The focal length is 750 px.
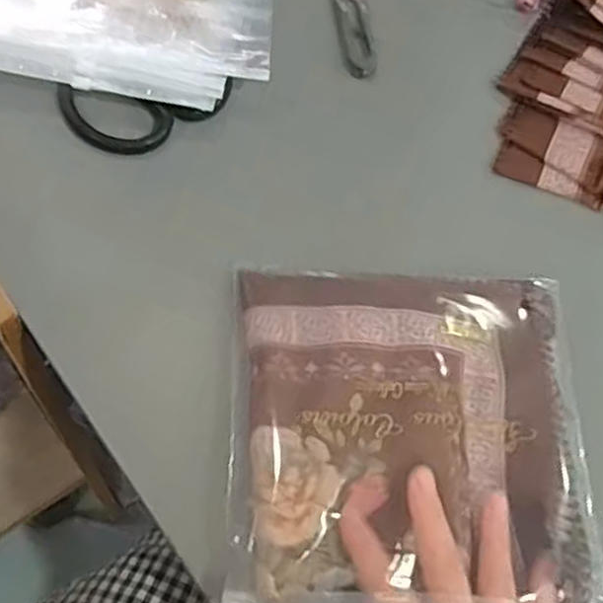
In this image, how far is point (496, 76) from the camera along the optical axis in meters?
0.536

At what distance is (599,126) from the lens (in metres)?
0.519

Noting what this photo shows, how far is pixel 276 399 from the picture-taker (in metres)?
0.415

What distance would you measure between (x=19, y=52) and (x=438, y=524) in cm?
38.4

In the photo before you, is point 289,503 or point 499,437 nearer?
point 289,503

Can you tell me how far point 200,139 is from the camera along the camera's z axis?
1.634 feet

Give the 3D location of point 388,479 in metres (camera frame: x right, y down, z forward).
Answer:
(0.044, 0.092, 0.397)

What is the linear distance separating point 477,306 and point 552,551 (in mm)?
138

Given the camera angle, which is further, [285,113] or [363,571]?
[285,113]

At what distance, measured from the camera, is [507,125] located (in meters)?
0.524

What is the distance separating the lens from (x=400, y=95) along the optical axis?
529 millimetres

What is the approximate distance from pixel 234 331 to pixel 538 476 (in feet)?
0.593

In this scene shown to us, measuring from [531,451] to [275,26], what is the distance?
0.324m

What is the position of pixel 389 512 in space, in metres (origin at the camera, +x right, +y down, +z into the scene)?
(0.044, 0.108, 0.393)

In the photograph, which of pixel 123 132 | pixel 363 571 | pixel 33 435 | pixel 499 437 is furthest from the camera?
pixel 33 435

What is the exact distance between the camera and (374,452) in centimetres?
40.0

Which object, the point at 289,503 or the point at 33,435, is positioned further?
the point at 33,435

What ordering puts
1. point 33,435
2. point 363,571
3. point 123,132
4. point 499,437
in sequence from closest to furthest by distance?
point 363,571 < point 499,437 < point 123,132 < point 33,435

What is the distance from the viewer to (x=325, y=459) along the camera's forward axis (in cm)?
39.7

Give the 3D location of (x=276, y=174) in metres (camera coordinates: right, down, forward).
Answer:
(-0.017, -0.084, 0.499)

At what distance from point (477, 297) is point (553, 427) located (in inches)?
3.32

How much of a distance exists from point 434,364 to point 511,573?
112 millimetres

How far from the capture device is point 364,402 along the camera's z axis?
413 millimetres
